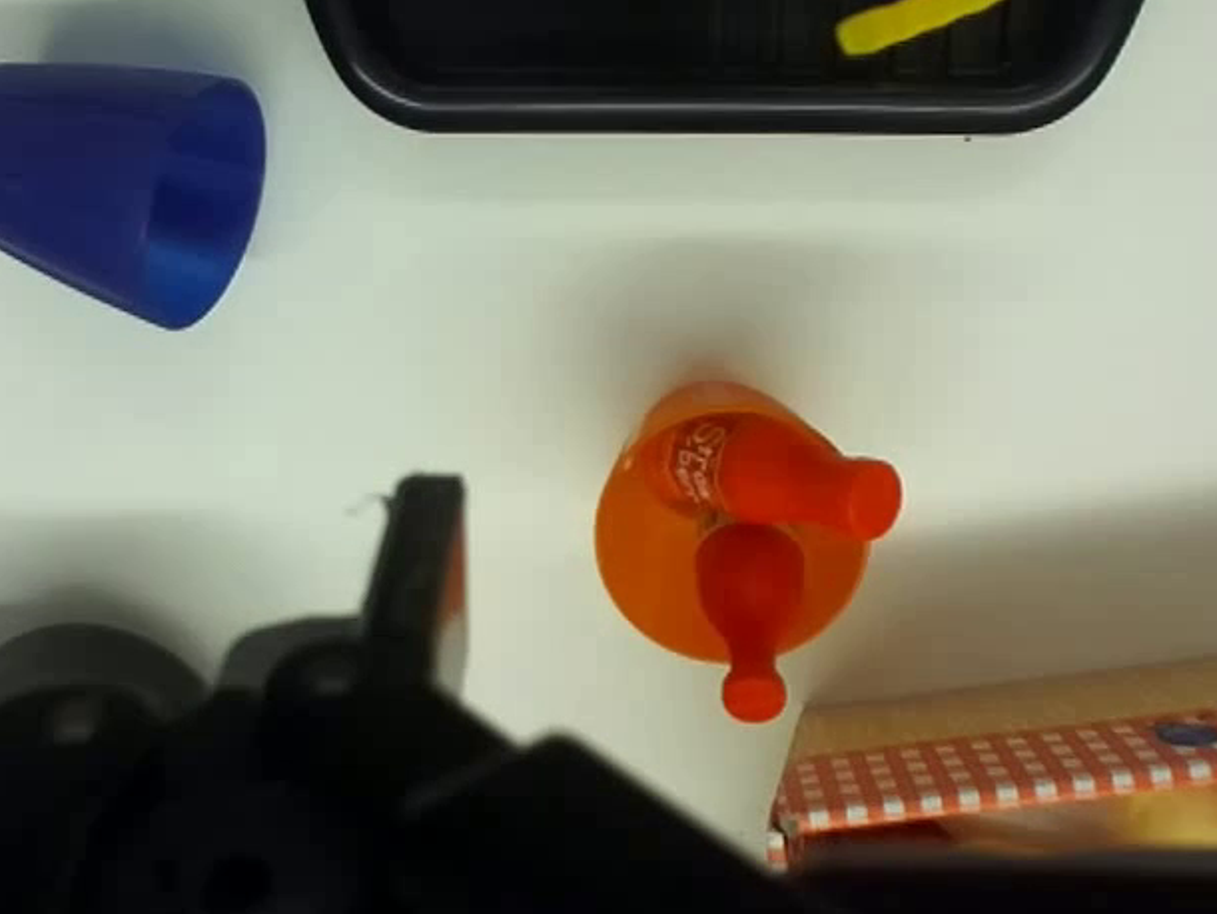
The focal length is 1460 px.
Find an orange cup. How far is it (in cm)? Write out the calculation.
Position in the image: (653, 575)
Edge pixels: (609, 477), (844, 609)
Apparent span = √((844 − 609)² + (609 − 477)²) = 270 px
True span ≈ 7.8 cm
Distance = focal length × true span ÷ apparent span = 1460 × 7.8 ÷ 270 = 42.2 cm
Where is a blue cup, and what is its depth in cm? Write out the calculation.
Position in the image: (68, 174)
Edge pixels: (49, 275), (140, 67)
Apparent span = √((140 − 49)² + (275 − 67)²) = 227 px
True span ≈ 6.6 cm
Distance = focal length × true span ÷ apparent span = 1460 × 6.6 ÷ 227 = 42.4 cm
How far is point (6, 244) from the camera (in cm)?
43.1
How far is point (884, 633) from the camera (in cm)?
50.7
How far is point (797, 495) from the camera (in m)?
0.40
